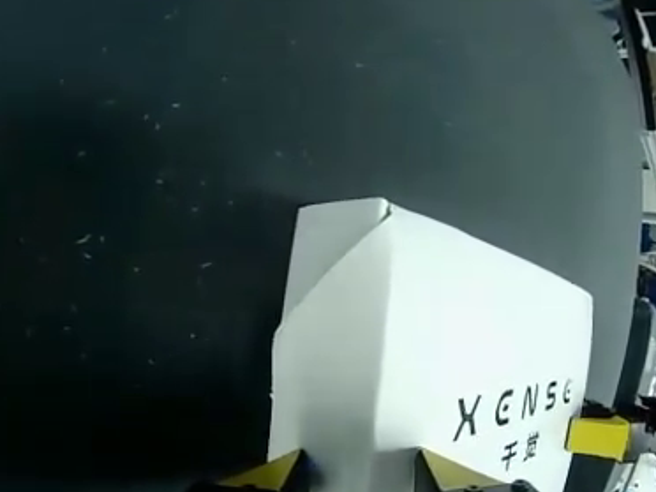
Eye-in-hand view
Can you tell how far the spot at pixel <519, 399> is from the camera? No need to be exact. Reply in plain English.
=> From the lens, the spot at pixel <519, 399> is about 14 cm away.
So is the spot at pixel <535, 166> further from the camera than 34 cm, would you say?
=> No.
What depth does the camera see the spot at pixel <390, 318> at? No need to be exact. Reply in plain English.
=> The distance from the camera to the spot at pixel <390, 318> is 10 cm.
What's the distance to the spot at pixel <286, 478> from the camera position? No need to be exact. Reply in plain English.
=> In this image, the depth of the spot at pixel <286, 478> is roughly 8 cm.
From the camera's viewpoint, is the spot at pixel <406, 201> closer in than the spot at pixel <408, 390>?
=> No.
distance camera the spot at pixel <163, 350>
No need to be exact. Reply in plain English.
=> The spot at pixel <163, 350> sits 10 cm from the camera.
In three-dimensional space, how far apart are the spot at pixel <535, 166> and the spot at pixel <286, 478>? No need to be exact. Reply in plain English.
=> The segment joining the spot at pixel <535, 166> and the spot at pixel <286, 478> has a length of 24 cm.
